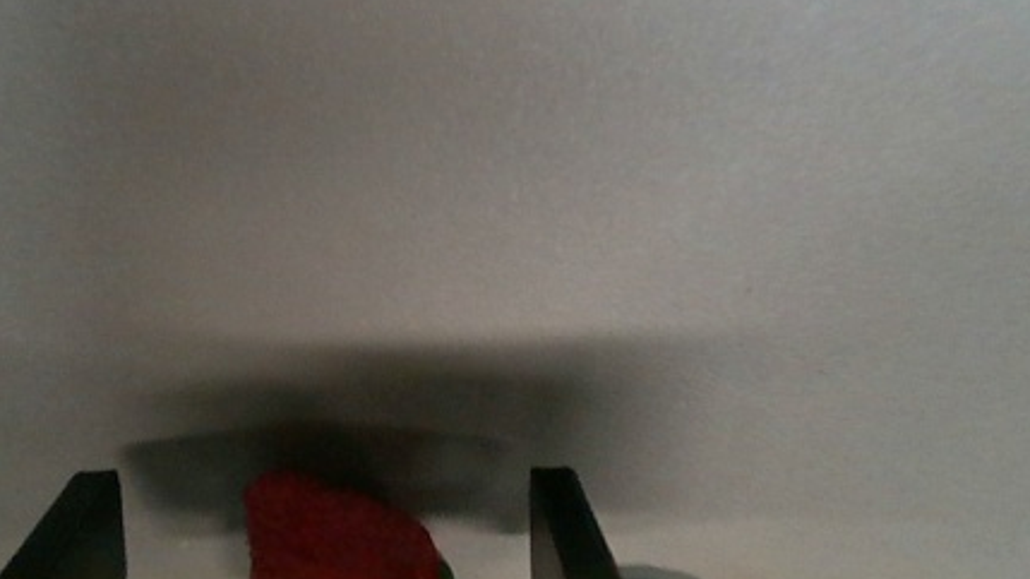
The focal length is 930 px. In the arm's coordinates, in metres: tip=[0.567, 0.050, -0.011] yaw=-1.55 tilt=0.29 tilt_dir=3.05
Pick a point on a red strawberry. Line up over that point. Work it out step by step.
Red strawberry: at (351, 577)
Where the gripper would land: (326, 505)
Gap right in the image ~ 0.006 m
Gap up in the image ~ 0.008 m (measured parallel to the ground, though from here the point appears below the landing spot)
Image right, in the arm's axes = (cos(yaw), sin(yaw)) = (cos(-1.55), sin(-1.55)) = (0.021, -1.000)
Image up, in the arm's axes = (-sin(yaw), cos(yaw)) = (1.000, 0.021)
Move = gap right * image right + gap up * image up = 0.006 * (0.021, -1.000) + 0.008 * (1.000, 0.021) = (0.008, -0.006) m
Target = tip + move = (0.567, 0.050) + (0.008, -0.006) = (0.575, 0.044) m
Distance to move = sqrt(0.008**2 + (-0.006)**2) = 0.010 m
Lined up already (within 0.02 m)? 0.010 < 0.02, so yes
